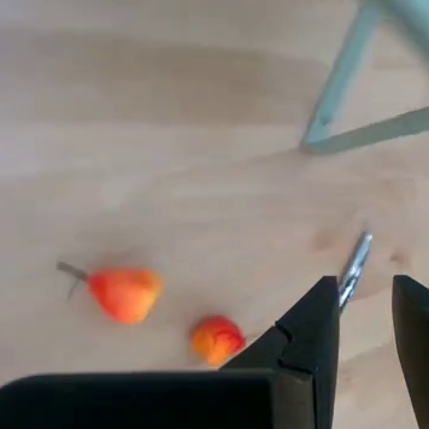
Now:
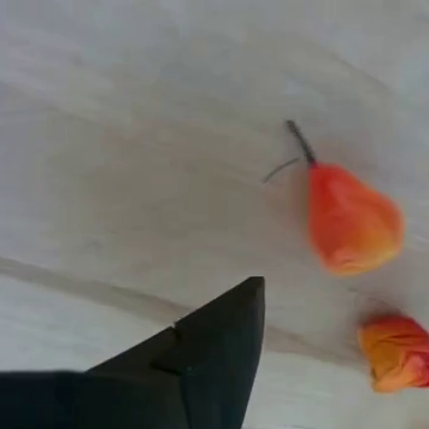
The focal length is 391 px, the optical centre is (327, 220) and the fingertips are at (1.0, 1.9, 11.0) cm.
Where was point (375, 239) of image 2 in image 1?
[138, 296]
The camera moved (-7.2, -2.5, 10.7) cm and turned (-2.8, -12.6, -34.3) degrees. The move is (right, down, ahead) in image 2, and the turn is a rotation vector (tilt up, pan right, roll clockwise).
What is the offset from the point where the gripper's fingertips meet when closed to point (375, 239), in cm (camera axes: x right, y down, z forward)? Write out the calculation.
In image 1: (138, 296)
Lens distortion: small
Without the rotation = (138, 296) rotated by (2.8, 12.6, 34.3) degrees = (228, 186)
Parallax in x = 228 - 375 = -147 px
Pixels from centre = 228 - 327 = -99 px
Depth = (focal length × move right - pixels from centre × move ahead) / parallax = (391 × (-7.2) - (-99) × 10.7) / (-147) = (-2815.2 - (-1059.3)) / (-147) = -1755.9 / (-147) = 11.9 cm
Right of the camera = (x - centre x) × depth / focal length = (375 - 327) × 11.9 / 391 = 1.5 cm
Down from the camera = (y - centre y) × depth / focal length = (239 - 220) × 11.9 / 391 = 0.6 cm
Offset = (right, down, depth) - fingertips = (1.5, 0.6, 11.9) - (1.0, 1.9, 11.0) = (0.5, -1.3, 0.9) cm
Would the fingertips close on that exact spot? maybe
